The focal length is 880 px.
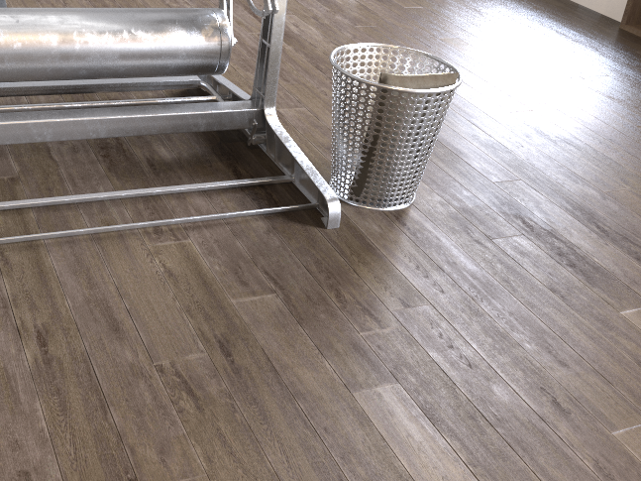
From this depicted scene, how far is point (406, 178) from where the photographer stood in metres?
2.32

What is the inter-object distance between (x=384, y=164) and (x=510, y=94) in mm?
1262

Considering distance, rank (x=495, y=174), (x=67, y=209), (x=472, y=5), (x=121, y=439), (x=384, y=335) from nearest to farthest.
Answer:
(x=121, y=439) < (x=384, y=335) < (x=67, y=209) < (x=495, y=174) < (x=472, y=5)

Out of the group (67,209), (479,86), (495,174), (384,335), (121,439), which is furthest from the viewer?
(479,86)

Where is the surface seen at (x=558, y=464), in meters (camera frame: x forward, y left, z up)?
(1.63, -0.43, -0.40)

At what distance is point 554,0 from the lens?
15.9ft

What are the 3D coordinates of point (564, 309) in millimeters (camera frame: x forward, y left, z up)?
(2076, -567, -159)

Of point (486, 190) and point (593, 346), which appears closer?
point (593, 346)

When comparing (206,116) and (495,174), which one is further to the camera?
(495,174)

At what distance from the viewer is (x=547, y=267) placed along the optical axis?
7.34 ft

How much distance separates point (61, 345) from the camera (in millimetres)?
1699

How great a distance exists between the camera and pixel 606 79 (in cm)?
369

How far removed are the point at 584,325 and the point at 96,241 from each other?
1133 mm

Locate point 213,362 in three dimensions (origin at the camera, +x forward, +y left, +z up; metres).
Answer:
(1.72, 0.21, -0.23)

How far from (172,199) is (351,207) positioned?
1.55 feet

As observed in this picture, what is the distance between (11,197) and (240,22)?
1770 mm

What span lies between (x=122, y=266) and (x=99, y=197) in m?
0.29

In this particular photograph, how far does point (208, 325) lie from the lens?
5.97ft

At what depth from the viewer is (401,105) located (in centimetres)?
216

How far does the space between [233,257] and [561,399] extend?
0.78 meters

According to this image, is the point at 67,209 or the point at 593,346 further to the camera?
the point at 67,209

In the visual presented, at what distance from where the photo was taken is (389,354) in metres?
1.83

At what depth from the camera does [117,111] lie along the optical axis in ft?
7.67
